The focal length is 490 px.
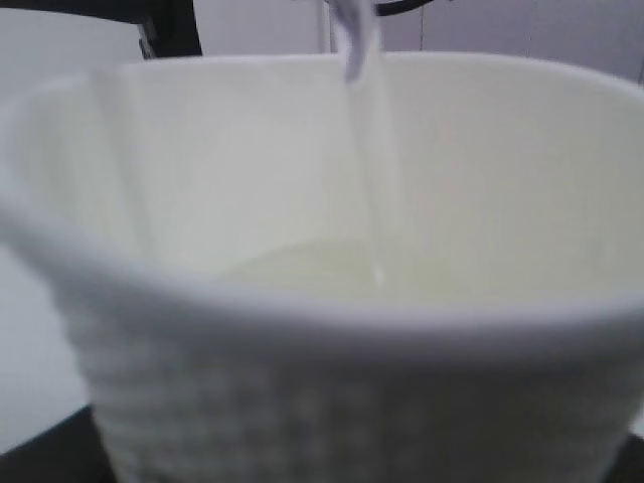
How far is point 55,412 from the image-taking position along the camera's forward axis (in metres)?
0.324

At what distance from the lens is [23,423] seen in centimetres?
31.8

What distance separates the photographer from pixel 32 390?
1.119ft

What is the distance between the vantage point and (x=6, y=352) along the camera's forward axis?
14.76 inches

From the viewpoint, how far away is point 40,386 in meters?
0.344

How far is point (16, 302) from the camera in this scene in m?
0.429
